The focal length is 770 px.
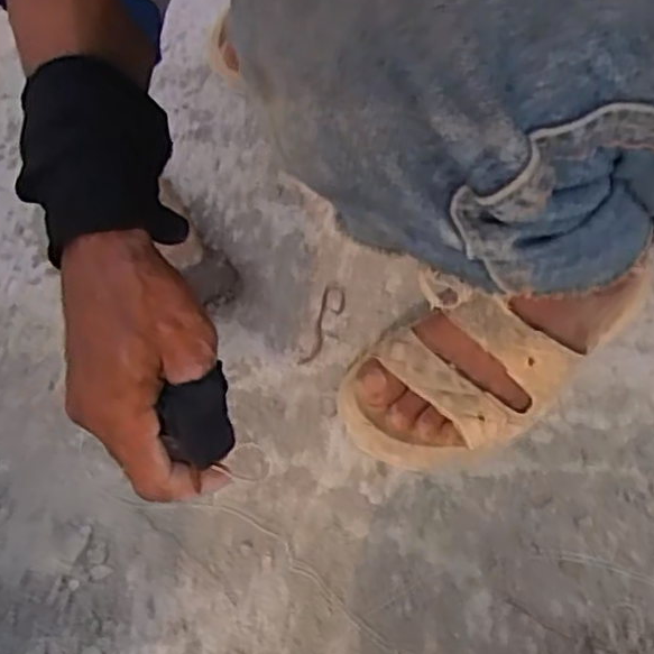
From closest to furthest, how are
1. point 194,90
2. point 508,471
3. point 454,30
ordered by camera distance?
point 454,30, point 508,471, point 194,90

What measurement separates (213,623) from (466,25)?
0.421 meters

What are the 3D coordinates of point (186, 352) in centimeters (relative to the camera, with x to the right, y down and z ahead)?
(-6.7, 1.2, 36.6)

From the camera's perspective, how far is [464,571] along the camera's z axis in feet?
1.659

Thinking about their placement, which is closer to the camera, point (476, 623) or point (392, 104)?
point (392, 104)

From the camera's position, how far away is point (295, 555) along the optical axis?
0.514 m

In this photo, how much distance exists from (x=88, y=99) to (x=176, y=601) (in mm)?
319

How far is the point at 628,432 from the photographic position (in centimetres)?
54.6

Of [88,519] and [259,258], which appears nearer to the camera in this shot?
[88,519]

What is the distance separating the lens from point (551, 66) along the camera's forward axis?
0.653ft

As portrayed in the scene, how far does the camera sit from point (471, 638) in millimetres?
489

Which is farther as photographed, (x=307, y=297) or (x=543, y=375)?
(x=307, y=297)

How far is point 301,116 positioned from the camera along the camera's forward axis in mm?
222

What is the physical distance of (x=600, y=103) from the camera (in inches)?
8.30

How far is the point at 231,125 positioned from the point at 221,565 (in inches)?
14.96

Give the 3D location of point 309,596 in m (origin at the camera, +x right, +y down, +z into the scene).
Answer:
(-0.012, 0.176, 0.504)

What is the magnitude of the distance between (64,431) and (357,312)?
235 millimetres

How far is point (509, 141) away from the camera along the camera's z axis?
200 mm

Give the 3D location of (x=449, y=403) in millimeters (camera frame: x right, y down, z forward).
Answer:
(81, 51, 509)

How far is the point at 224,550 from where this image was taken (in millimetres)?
518

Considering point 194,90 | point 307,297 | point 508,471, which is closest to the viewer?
point 508,471

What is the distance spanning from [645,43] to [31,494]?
486 mm
